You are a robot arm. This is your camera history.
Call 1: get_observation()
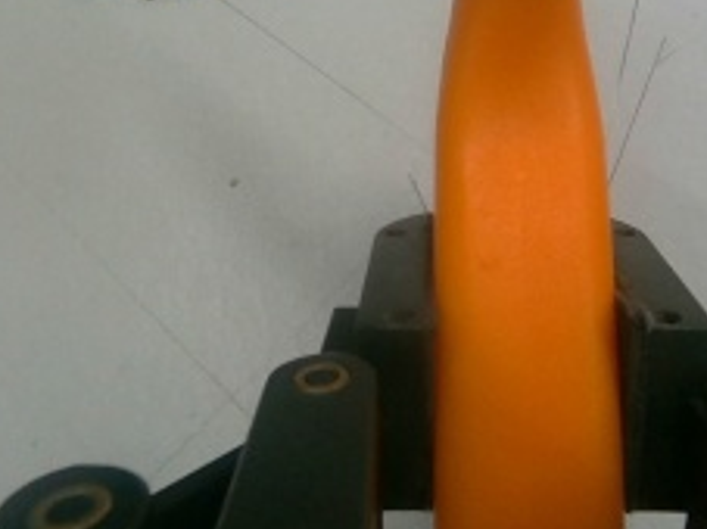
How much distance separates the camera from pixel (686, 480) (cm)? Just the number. 7.5
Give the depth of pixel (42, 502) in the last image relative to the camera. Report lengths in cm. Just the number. 6.2
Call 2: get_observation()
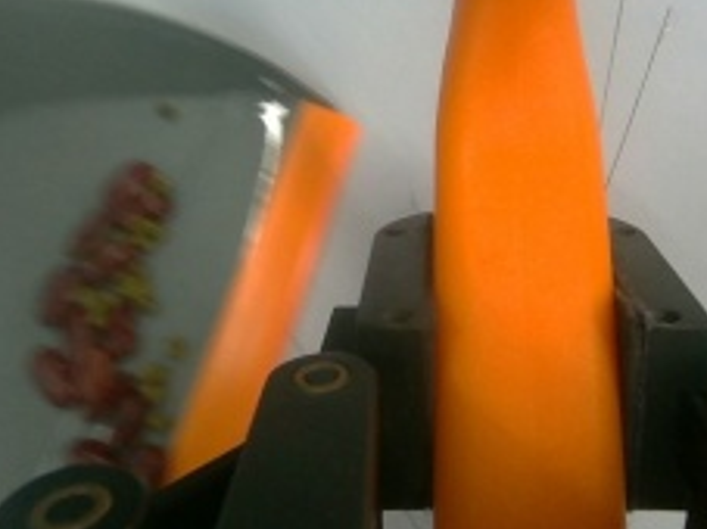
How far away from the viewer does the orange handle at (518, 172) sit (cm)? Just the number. 8.8
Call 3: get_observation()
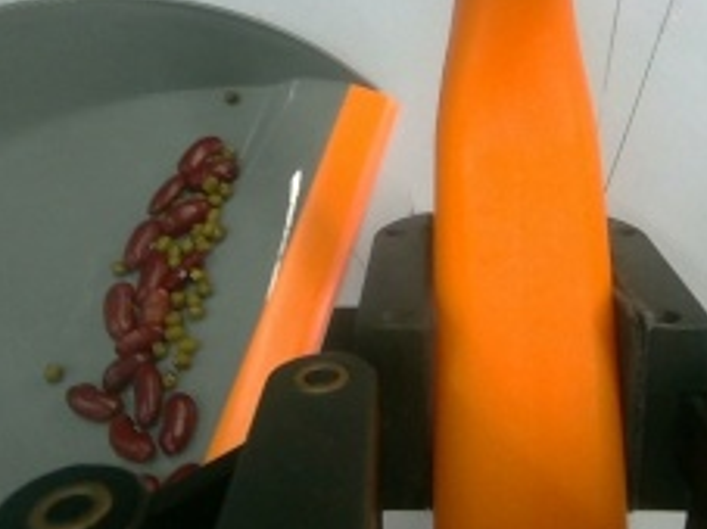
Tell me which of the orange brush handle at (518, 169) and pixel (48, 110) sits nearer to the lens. orange brush handle at (518, 169)
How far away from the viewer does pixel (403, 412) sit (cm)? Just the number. 7.9
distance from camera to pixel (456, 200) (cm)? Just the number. 8.9
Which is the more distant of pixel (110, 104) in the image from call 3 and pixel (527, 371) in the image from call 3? pixel (110, 104) in the image from call 3
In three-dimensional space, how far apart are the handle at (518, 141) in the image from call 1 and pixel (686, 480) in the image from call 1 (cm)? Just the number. 4.6
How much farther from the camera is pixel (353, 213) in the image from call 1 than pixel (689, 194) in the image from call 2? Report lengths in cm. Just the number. 2.8
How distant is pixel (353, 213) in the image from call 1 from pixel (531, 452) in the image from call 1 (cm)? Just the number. 13.9
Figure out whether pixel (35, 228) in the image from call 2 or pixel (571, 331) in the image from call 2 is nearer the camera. pixel (571, 331) in the image from call 2
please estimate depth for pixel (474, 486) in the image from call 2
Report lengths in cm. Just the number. 7.6
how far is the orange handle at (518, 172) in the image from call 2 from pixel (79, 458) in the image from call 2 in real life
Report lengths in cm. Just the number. 13.7
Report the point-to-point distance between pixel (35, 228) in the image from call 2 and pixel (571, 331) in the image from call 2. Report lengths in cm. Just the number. 16.1
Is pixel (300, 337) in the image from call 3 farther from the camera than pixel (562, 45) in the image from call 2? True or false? true
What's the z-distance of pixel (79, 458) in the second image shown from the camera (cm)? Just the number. 17.6
